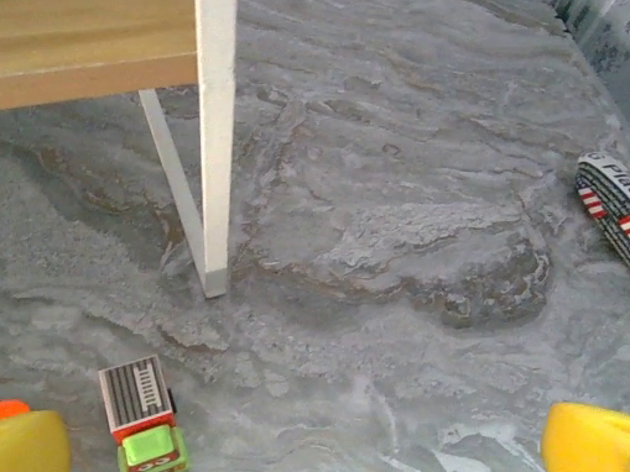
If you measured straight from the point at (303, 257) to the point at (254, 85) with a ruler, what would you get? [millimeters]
approx. 169 millimeters
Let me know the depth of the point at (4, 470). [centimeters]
approx. 7.3 centimeters
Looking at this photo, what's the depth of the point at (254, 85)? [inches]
approx. 15.6 inches
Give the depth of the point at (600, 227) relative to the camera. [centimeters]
approx. 36.9 centimeters
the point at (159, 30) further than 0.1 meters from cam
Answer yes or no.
yes
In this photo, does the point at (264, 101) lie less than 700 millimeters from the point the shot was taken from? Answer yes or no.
yes
